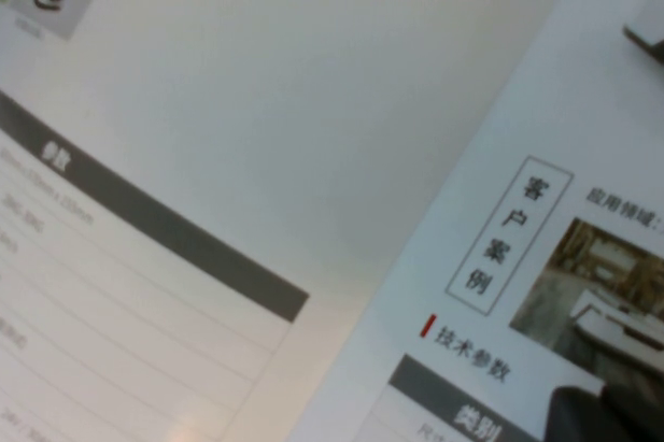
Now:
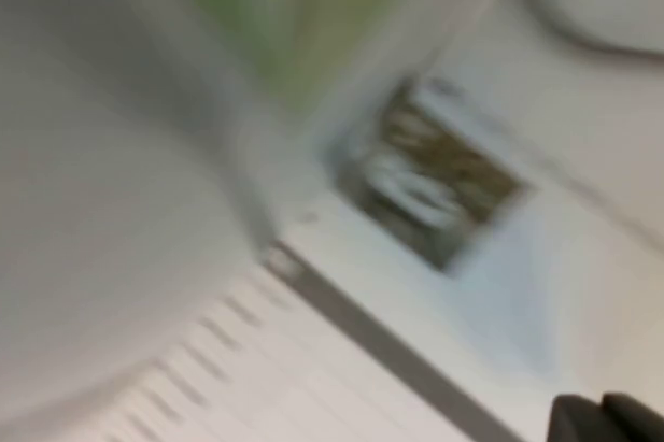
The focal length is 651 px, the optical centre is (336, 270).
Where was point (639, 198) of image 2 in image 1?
out of view
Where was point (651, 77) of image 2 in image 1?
out of view
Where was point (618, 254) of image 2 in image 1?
out of view
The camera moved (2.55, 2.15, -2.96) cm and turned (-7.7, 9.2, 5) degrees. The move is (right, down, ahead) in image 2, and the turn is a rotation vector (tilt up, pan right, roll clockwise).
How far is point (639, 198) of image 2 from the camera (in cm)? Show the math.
Same point in image 1: out of view, so can't triangulate
Estimated depth ≈ 15.5 cm
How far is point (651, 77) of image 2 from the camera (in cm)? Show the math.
Same point in image 1: out of view, so can't triangulate
Estimated depth ≈ 15.4 cm
